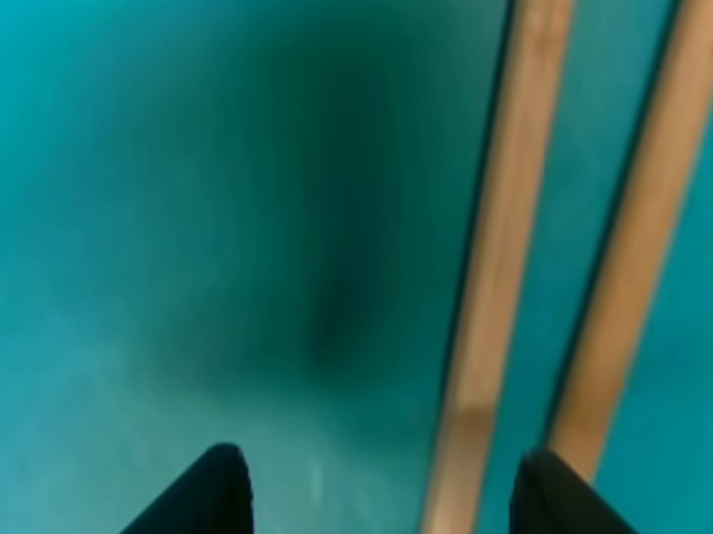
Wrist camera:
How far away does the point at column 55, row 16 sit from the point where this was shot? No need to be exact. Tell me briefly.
Close to 4 inches.
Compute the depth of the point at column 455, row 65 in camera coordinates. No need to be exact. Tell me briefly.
I'd say 4 inches.
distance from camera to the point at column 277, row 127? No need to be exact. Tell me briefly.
I'd estimate 4 inches.
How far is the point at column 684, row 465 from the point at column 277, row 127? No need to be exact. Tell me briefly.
That's roughly 3 inches.
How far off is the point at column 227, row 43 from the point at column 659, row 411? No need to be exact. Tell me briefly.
My estimate is 3 inches.
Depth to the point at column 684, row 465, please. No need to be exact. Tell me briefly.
Around 5 inches.
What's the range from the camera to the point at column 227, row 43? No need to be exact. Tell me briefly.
It's about 4 inches away.
